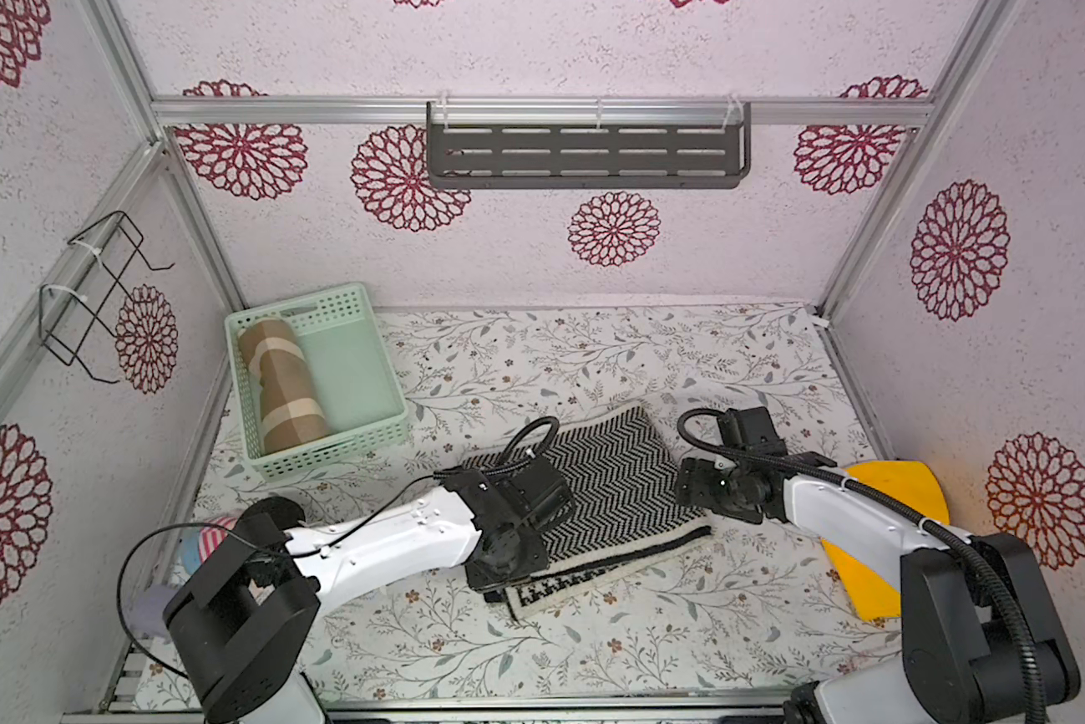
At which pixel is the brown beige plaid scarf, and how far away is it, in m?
(291, 411), 1.003 m
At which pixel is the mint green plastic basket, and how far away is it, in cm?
(313, 381), 116.0 cm
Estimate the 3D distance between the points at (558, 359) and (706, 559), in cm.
43.7
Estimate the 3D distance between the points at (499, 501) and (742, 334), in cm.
77.5
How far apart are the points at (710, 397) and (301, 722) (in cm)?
80.5
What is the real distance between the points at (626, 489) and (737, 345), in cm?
41.4
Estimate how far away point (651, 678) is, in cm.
81.6
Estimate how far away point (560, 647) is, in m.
0.84
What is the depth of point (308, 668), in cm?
82.1
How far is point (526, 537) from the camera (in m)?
0.78
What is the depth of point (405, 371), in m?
1.15
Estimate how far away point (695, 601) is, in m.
0.88
